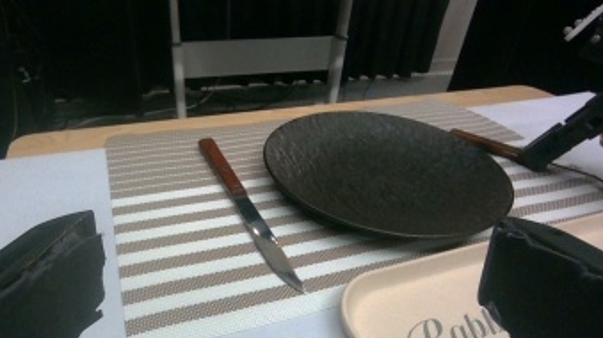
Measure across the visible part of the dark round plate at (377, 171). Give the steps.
True span ≈ 20.0 cm
Edge pixels: (266, 148), (511, 202)
Span in the image = √((511 − 266)² + (202 − 148)²) = 251 px
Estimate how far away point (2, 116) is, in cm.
123.8
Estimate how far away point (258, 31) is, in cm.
199.2
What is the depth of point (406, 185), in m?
0.335
